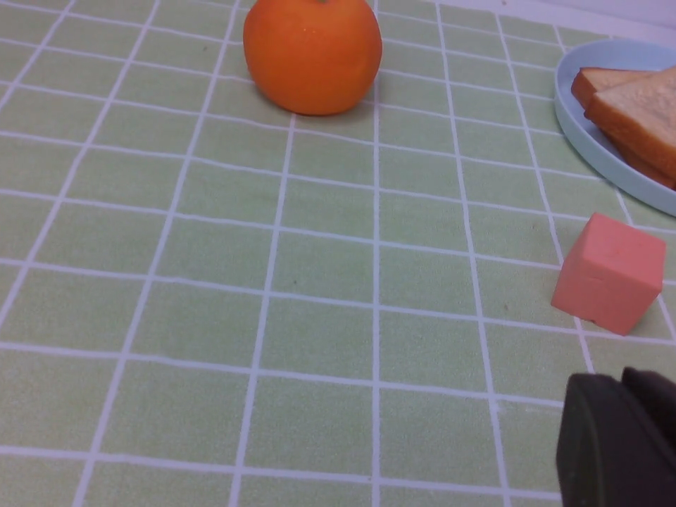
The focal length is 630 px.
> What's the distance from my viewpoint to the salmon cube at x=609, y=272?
Around 274 mm.
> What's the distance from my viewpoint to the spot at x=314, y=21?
Around 330 mm.
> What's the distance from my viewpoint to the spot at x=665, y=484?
Around 75 mm.
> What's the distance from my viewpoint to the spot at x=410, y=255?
Around 307 mm.
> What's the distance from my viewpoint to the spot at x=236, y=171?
Around 327 mm.
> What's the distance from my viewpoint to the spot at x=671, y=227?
Around 355 mm.
